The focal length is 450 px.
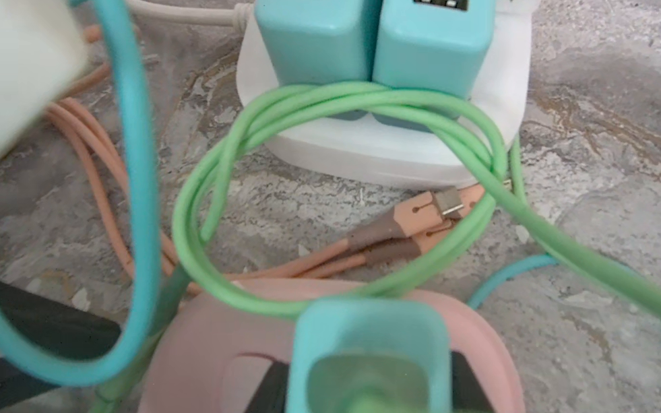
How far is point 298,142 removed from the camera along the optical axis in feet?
0.471

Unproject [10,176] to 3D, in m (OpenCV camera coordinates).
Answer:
(-0.122, -0.012, 0.181)

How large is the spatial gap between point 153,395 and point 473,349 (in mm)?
85

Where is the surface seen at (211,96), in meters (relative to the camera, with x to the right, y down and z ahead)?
(-0.048, -0.043, 0.182)

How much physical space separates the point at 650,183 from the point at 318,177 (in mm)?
120

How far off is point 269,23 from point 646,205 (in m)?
0.143

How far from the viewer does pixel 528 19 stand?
144mm

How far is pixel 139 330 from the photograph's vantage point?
0.082m

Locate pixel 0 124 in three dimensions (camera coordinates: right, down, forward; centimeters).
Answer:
(-3.1, -0.8, 4.4)

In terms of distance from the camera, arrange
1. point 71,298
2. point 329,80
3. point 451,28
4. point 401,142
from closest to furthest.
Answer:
point 451,28
point 329,80
point 401,142
point 71,298

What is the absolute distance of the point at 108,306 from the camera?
165 mm

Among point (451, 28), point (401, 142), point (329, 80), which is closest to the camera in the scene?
point (451, 28)

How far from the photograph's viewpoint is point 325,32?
98 mm

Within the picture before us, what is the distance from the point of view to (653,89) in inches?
6.51

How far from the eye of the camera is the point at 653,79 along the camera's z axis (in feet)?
0.546

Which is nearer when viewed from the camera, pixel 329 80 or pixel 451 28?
pixel 451 28

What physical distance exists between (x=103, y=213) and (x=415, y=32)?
0.131 m

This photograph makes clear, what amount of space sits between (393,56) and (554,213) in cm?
9.2

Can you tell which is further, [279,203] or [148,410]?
[279,203]

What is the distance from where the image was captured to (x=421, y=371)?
0.074 metres

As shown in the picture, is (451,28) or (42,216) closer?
(451,28)

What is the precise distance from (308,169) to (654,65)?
0.143 meters

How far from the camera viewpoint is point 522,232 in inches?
6.20
